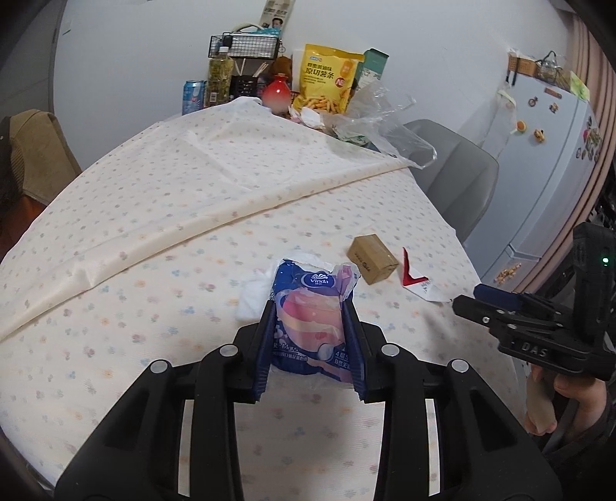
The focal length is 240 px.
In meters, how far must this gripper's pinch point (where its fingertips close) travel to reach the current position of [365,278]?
0.123

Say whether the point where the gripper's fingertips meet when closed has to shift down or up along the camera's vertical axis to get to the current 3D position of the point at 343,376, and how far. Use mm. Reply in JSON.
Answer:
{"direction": "down", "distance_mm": 24}

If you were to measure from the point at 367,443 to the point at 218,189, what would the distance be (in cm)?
32.2

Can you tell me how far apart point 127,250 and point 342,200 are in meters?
0.293

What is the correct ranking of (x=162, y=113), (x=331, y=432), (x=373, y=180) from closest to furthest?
(x=331, y=432), (x=373, y=180), (x=162, y=113)

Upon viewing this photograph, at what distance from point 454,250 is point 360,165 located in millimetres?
242

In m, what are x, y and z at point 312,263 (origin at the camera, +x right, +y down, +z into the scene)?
(0.005, 0.017, 0.240)

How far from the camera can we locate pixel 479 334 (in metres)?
0.213

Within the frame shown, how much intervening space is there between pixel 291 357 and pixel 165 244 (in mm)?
175

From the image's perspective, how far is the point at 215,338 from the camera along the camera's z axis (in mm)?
159

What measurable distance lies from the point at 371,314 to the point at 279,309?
0.416ft

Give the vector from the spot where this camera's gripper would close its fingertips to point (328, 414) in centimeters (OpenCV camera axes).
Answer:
(1.5, 8.2, 0.5)

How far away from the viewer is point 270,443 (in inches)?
4.41

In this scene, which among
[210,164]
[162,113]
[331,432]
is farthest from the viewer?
[162,113]

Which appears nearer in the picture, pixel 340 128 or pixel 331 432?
pixel 331 432

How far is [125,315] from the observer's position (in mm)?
145

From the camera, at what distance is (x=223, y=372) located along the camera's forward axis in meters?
0.064

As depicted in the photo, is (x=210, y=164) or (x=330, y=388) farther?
(x=210, y=164)

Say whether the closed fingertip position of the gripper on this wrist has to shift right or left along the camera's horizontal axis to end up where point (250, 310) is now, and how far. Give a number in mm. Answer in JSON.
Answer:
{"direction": "left", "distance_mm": 47}

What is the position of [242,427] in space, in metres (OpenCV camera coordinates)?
(-0.042, 0.117, 0.116)

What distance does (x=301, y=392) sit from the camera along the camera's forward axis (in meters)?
0.145

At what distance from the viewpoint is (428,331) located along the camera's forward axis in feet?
0.677

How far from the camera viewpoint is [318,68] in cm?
62.8

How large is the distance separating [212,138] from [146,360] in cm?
42.0

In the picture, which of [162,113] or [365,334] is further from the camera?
[162,113]

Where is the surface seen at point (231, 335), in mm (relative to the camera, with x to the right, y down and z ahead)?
(-58, 67, 164)

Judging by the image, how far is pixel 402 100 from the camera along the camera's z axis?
1.241 ft
